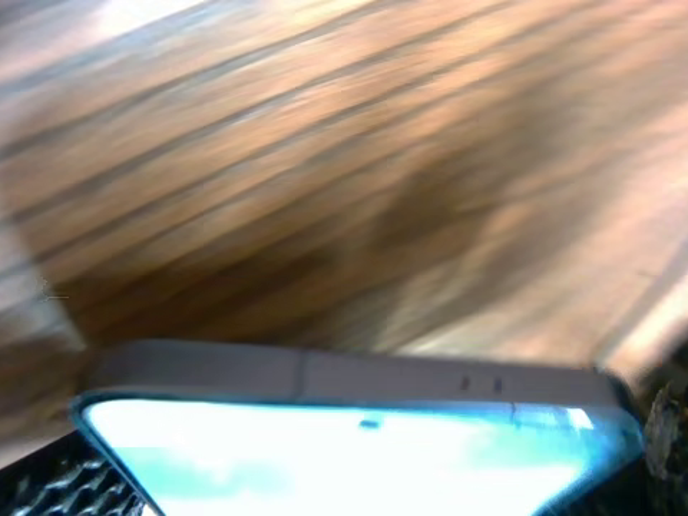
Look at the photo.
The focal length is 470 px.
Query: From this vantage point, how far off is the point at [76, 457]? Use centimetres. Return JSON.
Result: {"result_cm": 7.1}
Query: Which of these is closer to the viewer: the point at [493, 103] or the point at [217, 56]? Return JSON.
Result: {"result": "point at [217, 56]"}
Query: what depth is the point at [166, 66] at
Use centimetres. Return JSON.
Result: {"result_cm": 6.5}
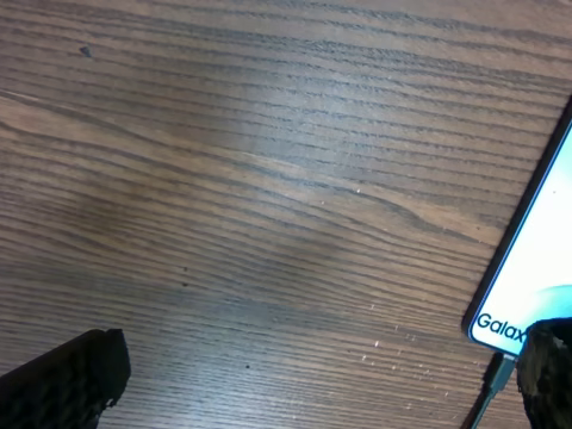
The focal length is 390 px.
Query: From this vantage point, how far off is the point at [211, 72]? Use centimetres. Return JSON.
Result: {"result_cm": 18.1}
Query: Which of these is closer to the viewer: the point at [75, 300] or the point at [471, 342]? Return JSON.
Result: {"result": "point at [75, 300]"}
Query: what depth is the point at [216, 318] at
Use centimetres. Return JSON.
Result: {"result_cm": 20.1}
